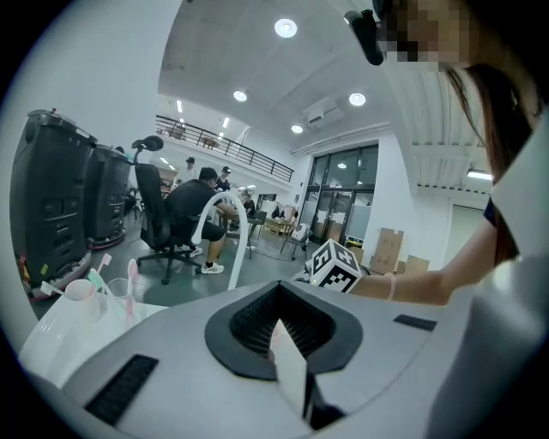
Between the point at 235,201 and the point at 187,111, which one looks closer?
the point at 235,201

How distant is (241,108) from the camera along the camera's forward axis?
4.725 m

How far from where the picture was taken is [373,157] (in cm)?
404.9

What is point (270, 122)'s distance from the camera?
552.3 cm

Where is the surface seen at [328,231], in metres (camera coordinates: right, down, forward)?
(2.169, 0.579, 5.088)

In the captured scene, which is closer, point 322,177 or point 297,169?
point 322,177

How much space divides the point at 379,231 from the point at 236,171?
19.574 feet

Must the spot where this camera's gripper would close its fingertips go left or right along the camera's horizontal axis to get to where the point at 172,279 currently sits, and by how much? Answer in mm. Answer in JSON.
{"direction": "left", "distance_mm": 958}

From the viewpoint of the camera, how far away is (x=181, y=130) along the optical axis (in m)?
4.136

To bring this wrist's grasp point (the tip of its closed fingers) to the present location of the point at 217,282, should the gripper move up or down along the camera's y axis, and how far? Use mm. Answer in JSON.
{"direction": "down", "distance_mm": 613}

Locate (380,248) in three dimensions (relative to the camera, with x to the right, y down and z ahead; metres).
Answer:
(2.898, 0.847, 2.991)

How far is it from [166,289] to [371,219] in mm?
4727

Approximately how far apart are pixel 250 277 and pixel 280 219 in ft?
14.852

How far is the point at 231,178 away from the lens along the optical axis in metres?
6.452

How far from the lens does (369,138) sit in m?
3.833

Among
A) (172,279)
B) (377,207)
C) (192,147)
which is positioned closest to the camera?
(172,279)

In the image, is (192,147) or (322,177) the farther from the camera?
(322,177)

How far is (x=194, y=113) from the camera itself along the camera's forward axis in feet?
15.159

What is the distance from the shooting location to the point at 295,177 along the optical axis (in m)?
6.847

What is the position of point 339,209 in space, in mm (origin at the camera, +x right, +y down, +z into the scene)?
(2550, -333, 4933)

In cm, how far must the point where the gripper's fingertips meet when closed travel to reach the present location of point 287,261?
245.6

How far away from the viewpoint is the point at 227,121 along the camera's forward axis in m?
5.520

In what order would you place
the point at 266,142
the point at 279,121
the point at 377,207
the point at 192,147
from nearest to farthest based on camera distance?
the point at 377,207 → the point at 192,147 → the point at 279,121 → the point at 266,142

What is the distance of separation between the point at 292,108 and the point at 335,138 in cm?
225.3

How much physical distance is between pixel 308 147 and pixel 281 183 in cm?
226.5

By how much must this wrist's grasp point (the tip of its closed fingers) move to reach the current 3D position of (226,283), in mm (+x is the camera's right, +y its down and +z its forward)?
(-523, 636, 1120)

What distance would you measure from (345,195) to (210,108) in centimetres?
690.8
